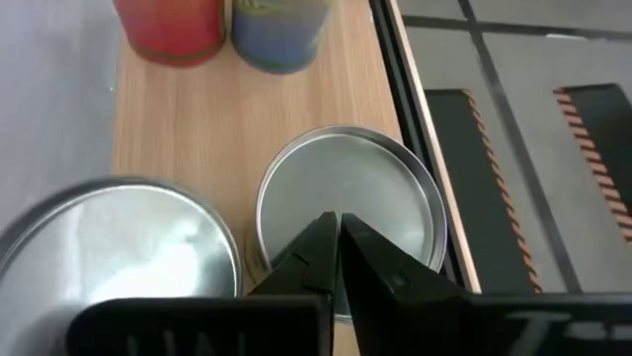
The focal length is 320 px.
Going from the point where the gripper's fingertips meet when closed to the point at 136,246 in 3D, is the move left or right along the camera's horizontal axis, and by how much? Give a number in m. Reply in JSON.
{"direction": "left", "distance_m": 0.063}

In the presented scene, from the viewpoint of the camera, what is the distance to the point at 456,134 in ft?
4.434

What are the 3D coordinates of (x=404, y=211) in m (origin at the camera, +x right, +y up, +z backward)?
(0.033, -0.012, -0.118)

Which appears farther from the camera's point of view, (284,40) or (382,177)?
(284,40)

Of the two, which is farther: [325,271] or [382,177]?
[382,177]

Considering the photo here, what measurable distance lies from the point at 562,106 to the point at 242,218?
1.930 metres

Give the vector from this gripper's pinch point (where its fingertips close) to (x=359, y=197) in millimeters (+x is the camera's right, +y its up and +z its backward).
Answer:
(6, 11, -7)

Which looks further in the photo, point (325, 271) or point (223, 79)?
point (223, 79)

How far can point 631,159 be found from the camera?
1567mm

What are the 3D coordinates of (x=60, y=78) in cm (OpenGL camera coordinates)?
(-19.3, 7.5, -24.5)

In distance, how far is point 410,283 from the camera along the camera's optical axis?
0.206ft

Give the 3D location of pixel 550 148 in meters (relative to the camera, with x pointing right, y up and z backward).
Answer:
(1.092, 0.130, -1.471)

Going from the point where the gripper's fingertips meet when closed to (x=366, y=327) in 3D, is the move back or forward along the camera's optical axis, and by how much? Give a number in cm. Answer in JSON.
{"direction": "back", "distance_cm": 3.3}

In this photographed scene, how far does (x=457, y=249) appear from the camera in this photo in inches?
10.07

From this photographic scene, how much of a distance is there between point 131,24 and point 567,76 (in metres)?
2.118

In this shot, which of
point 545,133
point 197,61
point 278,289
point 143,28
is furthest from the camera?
point 545,133

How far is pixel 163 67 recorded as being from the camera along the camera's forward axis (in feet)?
0.721

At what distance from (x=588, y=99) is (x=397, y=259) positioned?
2.151 metres

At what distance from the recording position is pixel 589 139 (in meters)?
1.548

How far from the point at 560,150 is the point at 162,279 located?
1836 millimetres

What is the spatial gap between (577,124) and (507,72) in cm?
42.4

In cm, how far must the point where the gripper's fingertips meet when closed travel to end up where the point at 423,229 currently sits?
3.1

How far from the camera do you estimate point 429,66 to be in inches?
57.61

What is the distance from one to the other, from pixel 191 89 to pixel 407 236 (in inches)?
6.94

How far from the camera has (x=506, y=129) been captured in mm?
1451

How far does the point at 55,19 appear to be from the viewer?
0.260 meters

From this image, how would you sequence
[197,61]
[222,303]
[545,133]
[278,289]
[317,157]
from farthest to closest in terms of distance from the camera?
[545,133] > [197,61] > [317,157] > [278,289] > [222,303]
